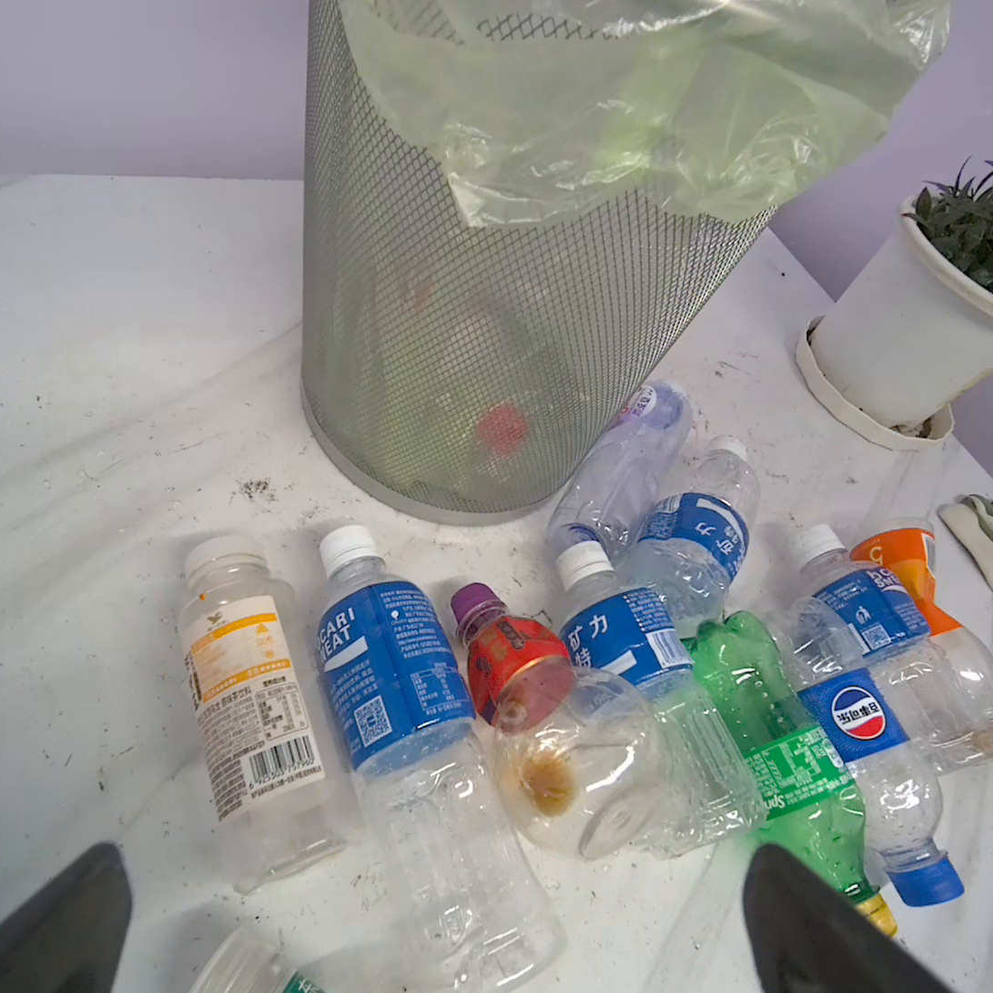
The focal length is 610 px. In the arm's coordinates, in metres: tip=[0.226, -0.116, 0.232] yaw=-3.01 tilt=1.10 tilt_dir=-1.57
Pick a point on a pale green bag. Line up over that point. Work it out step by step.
Pale green bag: pixel (623, 114)
Going straight down, the gripper lands at: (314, 956)
Offset right in the image ~ 0.049 m
Offset up in the image ~ 0.186 m
Image right, in the arm's axes = (cos(yaw), sin(yaw)) = (cos(-3.01), sin(-3.01)) = (-0.991, -0.131)
Image up, in the arm's axes = (-sin(yaw), cos(yaw)) = (0.131, -0.991)
Move = offset right * image right + offset up * image up = 0.049 * (-0.991, -0.131) + 0.186 * (0.131, -0.991) = (-0.024, -0.191) m
Goal = tip + move = (0.226, -0.116) + (-0.024, -0.191) = (0.202, -0.307) m
Length of the move = sqrt((-0.024)**2 + (-0.191)**2) = 0.193 m
Lined up before moving (within 0.02 m)? 0.193 >= 0.02, so no
